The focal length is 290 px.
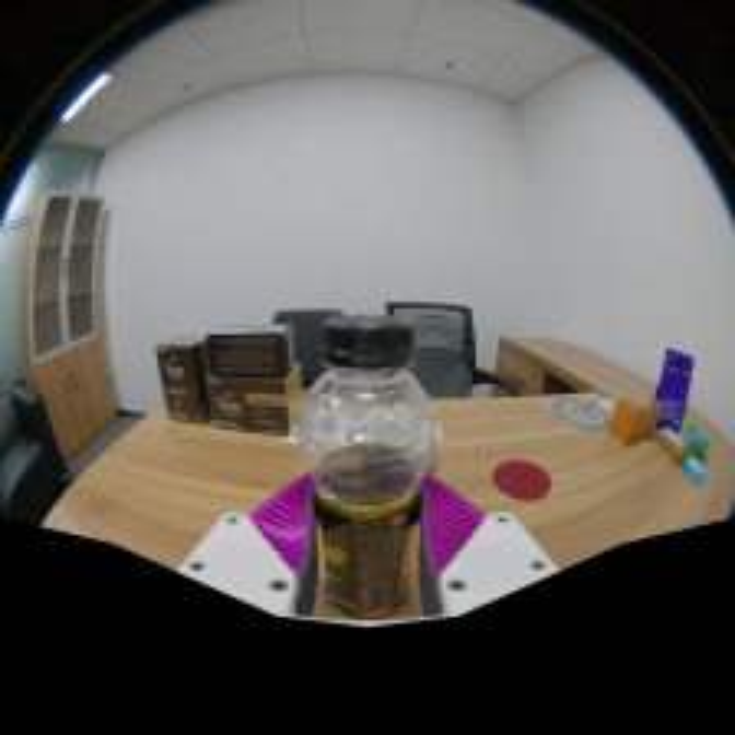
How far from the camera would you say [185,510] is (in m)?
0.254

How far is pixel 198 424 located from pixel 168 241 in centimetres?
165.8

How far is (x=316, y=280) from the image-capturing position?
1.563 metres

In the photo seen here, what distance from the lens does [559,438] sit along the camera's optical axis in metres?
0.432

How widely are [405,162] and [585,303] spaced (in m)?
1.316

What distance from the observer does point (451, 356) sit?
118.5 cm

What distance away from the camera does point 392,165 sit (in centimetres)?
139.3

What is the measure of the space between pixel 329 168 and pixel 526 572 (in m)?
1.816

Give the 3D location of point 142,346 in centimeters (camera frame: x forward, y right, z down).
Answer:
(156.2, -162.1, -14.1)

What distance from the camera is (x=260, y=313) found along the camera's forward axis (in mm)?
1588

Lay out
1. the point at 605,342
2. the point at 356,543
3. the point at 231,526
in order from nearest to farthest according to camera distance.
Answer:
1. the point at 231,526
2. the point at 356,543
3. the point at 605,342

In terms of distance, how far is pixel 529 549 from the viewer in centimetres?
6.7

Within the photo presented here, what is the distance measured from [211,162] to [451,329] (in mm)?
1812

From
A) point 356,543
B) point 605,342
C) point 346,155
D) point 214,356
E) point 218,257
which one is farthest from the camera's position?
point 218,257

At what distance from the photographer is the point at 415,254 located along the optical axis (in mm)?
1556

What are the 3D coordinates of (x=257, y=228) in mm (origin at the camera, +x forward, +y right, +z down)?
(1447, -653, -806)

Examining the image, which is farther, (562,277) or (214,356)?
(562,277)

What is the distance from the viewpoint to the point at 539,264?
1.578 meters

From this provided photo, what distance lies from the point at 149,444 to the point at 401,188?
1.687 metres

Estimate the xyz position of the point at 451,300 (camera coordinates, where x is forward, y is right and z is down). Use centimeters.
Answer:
(164.1, 49.0, -39.3)

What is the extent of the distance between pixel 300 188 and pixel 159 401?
5.734 ft

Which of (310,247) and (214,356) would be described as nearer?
(214,356)

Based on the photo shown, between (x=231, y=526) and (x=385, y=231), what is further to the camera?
(x=385, y=231)
